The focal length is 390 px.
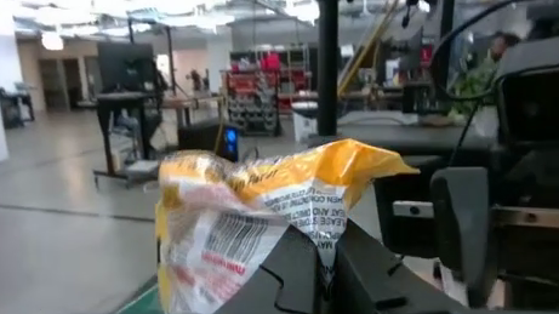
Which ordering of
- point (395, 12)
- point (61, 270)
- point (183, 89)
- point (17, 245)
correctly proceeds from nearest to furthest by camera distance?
point (395, 12)
point (61, 270)
point (17, 245)
point (183, 89)

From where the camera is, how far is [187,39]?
5740 millimetres

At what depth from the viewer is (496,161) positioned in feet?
0.720

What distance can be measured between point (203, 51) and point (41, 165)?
8.741 ft

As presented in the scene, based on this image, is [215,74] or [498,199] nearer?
[498,199]

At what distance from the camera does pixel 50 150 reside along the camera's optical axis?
557.2cm

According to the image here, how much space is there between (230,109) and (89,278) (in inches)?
148.63

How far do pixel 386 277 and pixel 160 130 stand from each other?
5.081 metres

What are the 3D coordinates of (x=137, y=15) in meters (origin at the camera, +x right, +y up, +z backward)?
(-2.065, 2.063, -5.722)

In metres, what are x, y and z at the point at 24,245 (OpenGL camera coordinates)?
(-1.837, -0.639, -2.792)

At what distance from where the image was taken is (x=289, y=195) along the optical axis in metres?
0.095

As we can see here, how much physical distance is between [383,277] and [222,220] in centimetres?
5.6

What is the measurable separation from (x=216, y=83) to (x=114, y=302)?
4175mm

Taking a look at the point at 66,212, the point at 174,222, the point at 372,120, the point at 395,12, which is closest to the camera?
the point at 174,222

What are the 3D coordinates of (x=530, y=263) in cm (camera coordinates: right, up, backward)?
(13.4, -5.7, -20.7)

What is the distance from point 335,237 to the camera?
0.089 metres

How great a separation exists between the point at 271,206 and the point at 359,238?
0.023m

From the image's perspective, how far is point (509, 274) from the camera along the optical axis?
0.213 metres

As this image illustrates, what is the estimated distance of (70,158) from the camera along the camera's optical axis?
5184 mm

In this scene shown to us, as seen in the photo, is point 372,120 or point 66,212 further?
point 66,212

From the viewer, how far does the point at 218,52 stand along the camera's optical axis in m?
5.854

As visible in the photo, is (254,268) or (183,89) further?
(183,89)

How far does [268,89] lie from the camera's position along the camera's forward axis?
586.4 cm
